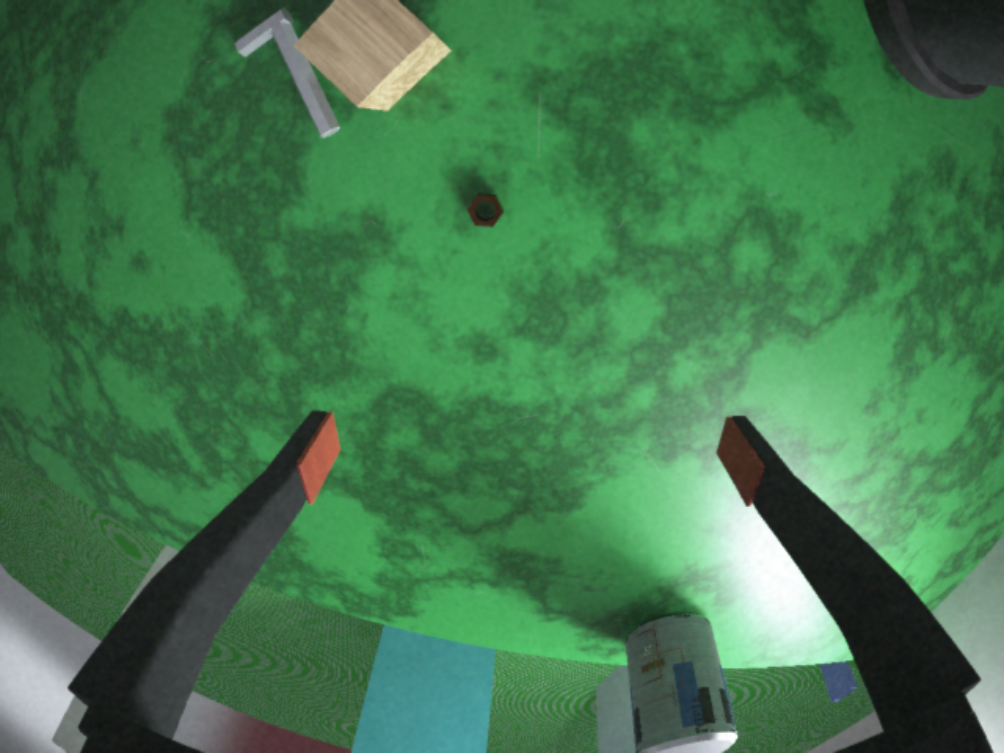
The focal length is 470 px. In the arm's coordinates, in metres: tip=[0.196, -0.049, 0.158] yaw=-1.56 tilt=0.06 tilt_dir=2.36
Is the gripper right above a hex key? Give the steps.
Hex key: pixel (295, 68)
Going straight down, the gripper lands at: (533, 309)
Error right in the picture ≈ -0.099 m
Error up in the picture ≈ 0.112 m
Picture right, in the arm's axes = (cos(yaw), sin(yaw)) = (cos(-1.56), sin(-1.56)) = (0.011, -1.000)
Picture up, in the arm's axes = (-sin(yaw), cos(yaw)) = (1.000, 0.011)
Move = error right × picture right + error up × picture up = -0.099 × (0.011, -1.000) + 0.112 × (1.000, 0.011) = (0.111, 0.100) m
Target = tip + move = (0.196, -0.049) + (0.111, 0.100) = (0.307, 0.051) m
Length of the move = √(0.111² + 0.100²) = 0.149 m
Lined up (within 0.02 m)? 0.149 ≥ 0.02, so no
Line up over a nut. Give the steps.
Nut: pixel (477, 217)
Going straight down, the gripper lands at: (533, 309)
Error right in the picture ≈ -0.025 m
Error up in the picture ≈ 0.042 m
Picture right, in the arm's axes = (cos(yaw), sin(yaw)) = (cos(-1.56), sin(-1.56)) = (0.011, -1.000)
Picture up, in the arm's axes = (-sin(yaw), cos(yaw)) = (1.000, 0.011)
Move = error right × picture right + error up × picture up = -0.025 × (0.011, -1.000) + 0.042 × (1.000, 0.011) = (0.042, 0.025) m
Target = tip + move = (0.196, -0.049) + (0.042, 0.025) = (0.238, -0.024) m
Length of the move = √(0.042² + 0.025²) = 0.049 m
Lined up before moving (within 0.02 m)? 0.049 ≥ 0.02, so no
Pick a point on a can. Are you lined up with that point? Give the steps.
Can: pixel (678, 687)
Going straight down, the gripper lands at: (533, 309)
Error right in the picture ≈ 0.112 m
Error up in the picture ≈ -0.238 m
Picture right, in the arm's axes = (cos(yaw), sin(yaw)) = (cos(-1.56), sin(-1.56)) = (0.011, -1.000)
Picture up, in the arm's axes = (-sin(yaw), cos(yaw)) = (1.000, 0.011)
Move = error right × picture right + error up × picture up = 0.112 × (0.011, -1.000) + (-0.238) × (1.000, 0.011) = (-0.237, -0.115) m
Target = tip + move = (0.196, -0.049) + (-0.237, -0.115) = (-0.041, -0.164) m
Length of the move = √((-0.237)² + (-0.115)²) = 0.263 m
Lined up (within 0.02 m)? 0.263 ≥ 0.02, so no
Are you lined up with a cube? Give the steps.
Cube: pixel (371, 50)
Going straight down, the gripper lands at: (533, 309)
Error right in the picture ≈ -0.056 m
Error up in the picture ≈ 0.109 m
Picture right, in the arm's axes = (cos(yaw), sin(yaw)) = (cos(-1.56), sin(-1.56)) = (0.011, -1.000)
Picture up, in the arm's axes = (-sin(yaw), cos(yaw)) = (1.000, 0.011)
Move = error right × picture right + error up × picture up = -0.056 × (0.011, -1.000) + 0.109 × (1.000, 0.011) = (0.108, 0.057) m
Target = tip + move = (0.196, -0.049) + (0.108, 0.057) = (0.304, 0.008) m
Length of the move = √(0.108² + 0.057²) = 0.122 m
Lined up (within 0.02 m)? 0.122 ≥ 0.02, so no
